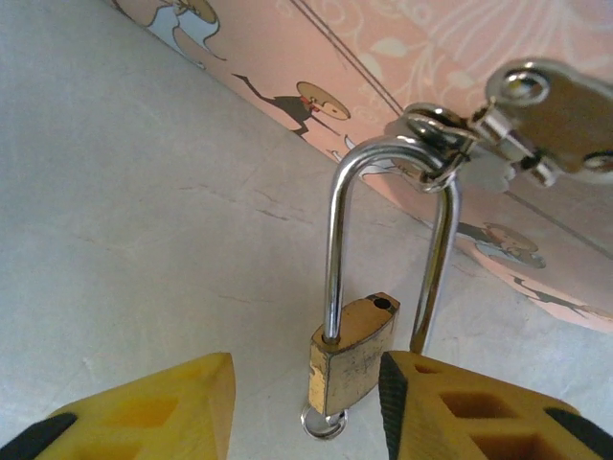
1. Say how far the pink tin @ (412,57) is from the brass padlock @ (352,350). Report lengths in millimeters.
72
2. Judging from the image, how far is the spot at (336,217) from the spot at (244,396)? Report lengths in millimeters.
69
3. what's the gap in depth from the pink tin @ (412,57) to the brass padlock @ (352,350)
Report lengths in millimeters.
47
4. How far into the scene is the spot at (499,327), counting from the camera? Report lengths in millimeters.
142
5. From this vantage point, how far off is the spot at (189,431)? Report lengths in millimeters.
60
6. By what amount is the spot at (99,232) deeper than the spot at (336,217)? Report lengths in millimeters.
22
